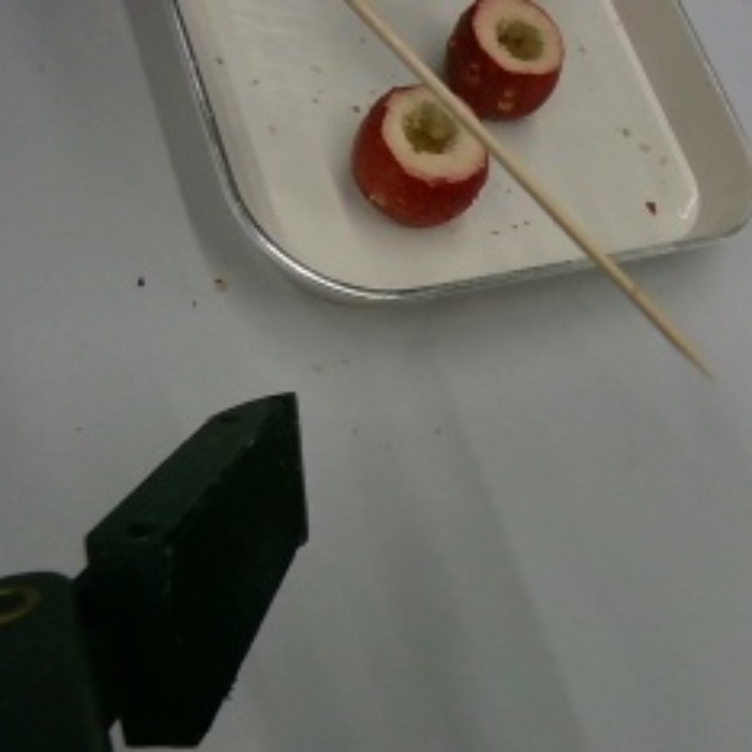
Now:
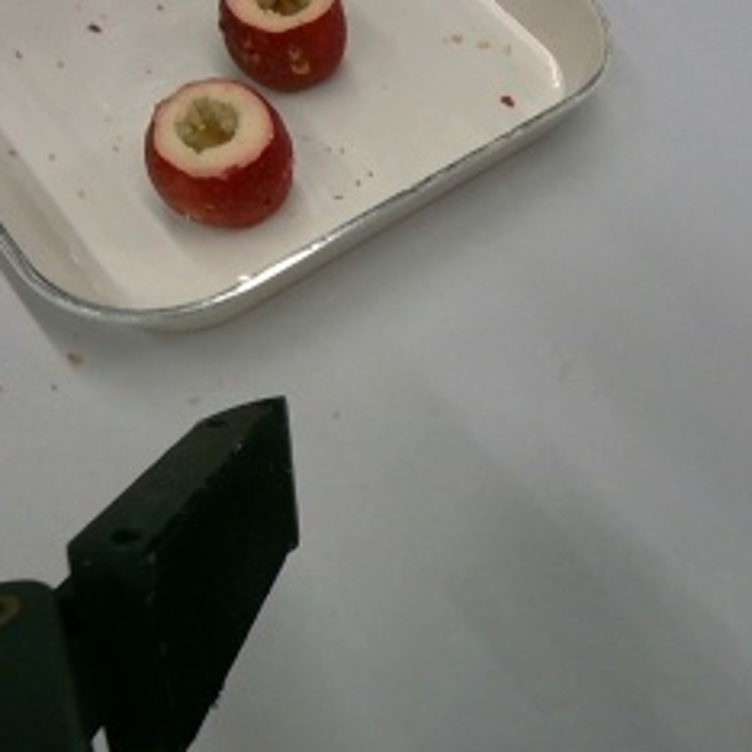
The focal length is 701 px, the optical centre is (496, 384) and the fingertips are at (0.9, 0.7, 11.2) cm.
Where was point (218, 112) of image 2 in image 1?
[437, 120]
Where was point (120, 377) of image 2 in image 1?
[258, 318]
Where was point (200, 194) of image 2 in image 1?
[401, 188]
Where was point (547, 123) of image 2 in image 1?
[690, 249]
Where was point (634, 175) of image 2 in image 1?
[728, 316]
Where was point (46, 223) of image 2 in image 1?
[233, 142]
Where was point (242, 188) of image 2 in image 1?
[439, 199]
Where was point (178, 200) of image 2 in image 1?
[373, 182]
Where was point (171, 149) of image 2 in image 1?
[395, 139]
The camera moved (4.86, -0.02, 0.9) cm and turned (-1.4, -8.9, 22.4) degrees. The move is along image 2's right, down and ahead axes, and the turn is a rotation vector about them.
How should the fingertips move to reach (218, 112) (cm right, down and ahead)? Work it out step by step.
In image 1: (437, 120)
Lens distortion: small
With the camera's turn undone = (437, 120) rotated by (1.4, 8.9, -22.4) degrees = (444, 125)
Shift in x = 444 - 218 = 226 px
Pixels from centre = 444 - 496 = -52 px
Depth = (focal length * move right - pixels from centre * move ahead) / shift = (701 * 4.86 - (-52) * 0.9) / 226 = (3406.86 - (-46.8)) / 226 = 3453.66 / 226 = 15.3 cm
Right of the camera = (x - centre x) * depth / focal length = (218 - 496) * 15.3 / 701 = -6.1 cm
Down from the camera = (y - centre y) * depth / focal length = (112 - 384) * 15.3 / 701 = -5.9 cm
From the fingertips = (right, down, depth) - fingertips = (-6.1, -5.9, 15.3) - (0.9, 0.7, 11.2) = (-7.0, -6.6, 4.1) cm
Between the fingers? no
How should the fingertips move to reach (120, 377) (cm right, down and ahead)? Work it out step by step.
In image 1: (258, 318)
Lens distortion: small
With the camera's turn undone = (258, 318) rotated by (1.4, 8.9, -22.4) degrees = (362, 376)
Shift in x = 362 - 120 = 242 px
Pixels from centre = 362 - 496 = -134 px
Depth = (focal length * move right - pixels from centre * move ahead) / shift = (701 * 4.86 - (-134) * 0.9) / 242 = (3406.86 - (-120.6)) / 242 = 3527.46 / 242 = 14.6 cm
Right of the camera = (x - centre x) * depth / focal length = (120 - 496) * 14.6 / 701 = -7.8 cm
Down from the camera = (y - centre y) * depth / focal length = (377 - 384) * 14.6 / 701 = -0.1 cm
From the fingertips = (right, down, depth) - fingertips = (-7.8, -0.1, 14.6) - (0.9, 0.7, 11.2) = (-8.7, -0.8, 3.4) cm
Between the fingers? no
